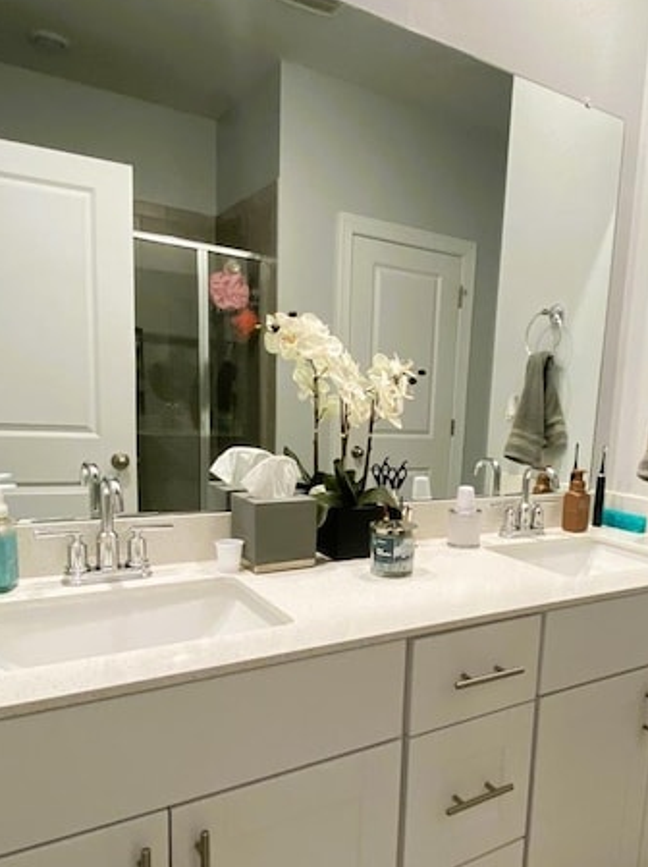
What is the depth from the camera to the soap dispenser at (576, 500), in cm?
198.7
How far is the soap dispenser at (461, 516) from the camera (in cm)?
171.0
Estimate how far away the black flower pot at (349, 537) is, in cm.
153.1
